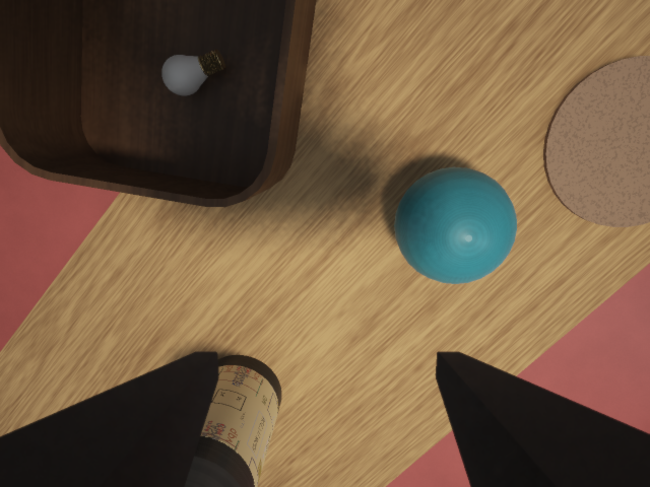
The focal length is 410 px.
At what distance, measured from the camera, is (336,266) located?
28.3 centimetres

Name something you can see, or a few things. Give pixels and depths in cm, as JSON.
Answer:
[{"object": "bottle", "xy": [237, 425], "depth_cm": 23.5}, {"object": "coaster", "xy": [603, 145], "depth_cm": 25.0}, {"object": "bulb", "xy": [190, 71], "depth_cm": 23.8}, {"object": "bin", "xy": [121, 105], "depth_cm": 26.4}, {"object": "ball", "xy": [455, 225], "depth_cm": 20.5}]

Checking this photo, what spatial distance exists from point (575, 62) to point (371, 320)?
0.668 feet

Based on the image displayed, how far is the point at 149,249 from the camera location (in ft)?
0.948

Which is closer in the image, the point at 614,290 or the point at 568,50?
the point at 568,50

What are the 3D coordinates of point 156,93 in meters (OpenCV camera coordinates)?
(-0.107, -0.095, 0.261)

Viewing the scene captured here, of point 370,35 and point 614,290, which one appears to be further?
point 614,290

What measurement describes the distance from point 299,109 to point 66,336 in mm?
241

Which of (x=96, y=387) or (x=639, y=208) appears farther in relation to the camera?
(x=96, y=387)

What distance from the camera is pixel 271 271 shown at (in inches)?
11.28

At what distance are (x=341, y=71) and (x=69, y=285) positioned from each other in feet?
0.798

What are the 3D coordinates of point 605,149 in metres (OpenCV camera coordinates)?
(0.170, -0.057, 0.250)

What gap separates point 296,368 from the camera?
30.3 cm

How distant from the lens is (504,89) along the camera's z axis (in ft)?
0.820

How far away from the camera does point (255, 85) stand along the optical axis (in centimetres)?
25.6

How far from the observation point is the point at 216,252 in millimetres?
286

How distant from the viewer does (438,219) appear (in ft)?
0.684

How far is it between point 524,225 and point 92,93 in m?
0.291
